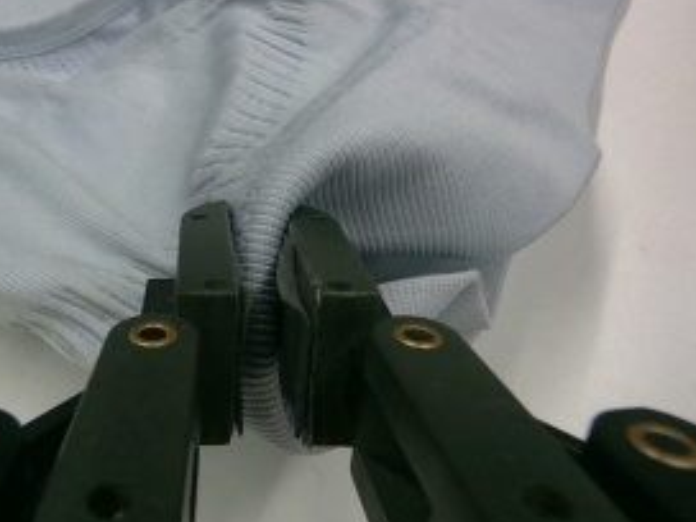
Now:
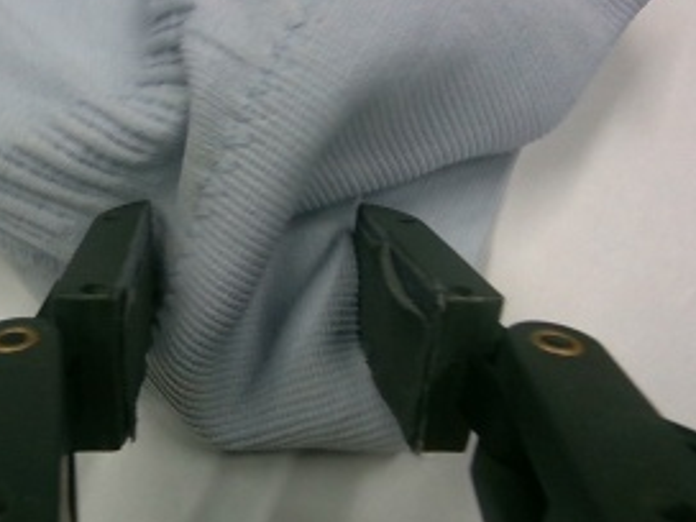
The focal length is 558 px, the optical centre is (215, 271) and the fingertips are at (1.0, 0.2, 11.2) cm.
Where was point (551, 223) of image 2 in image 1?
[523, 355]
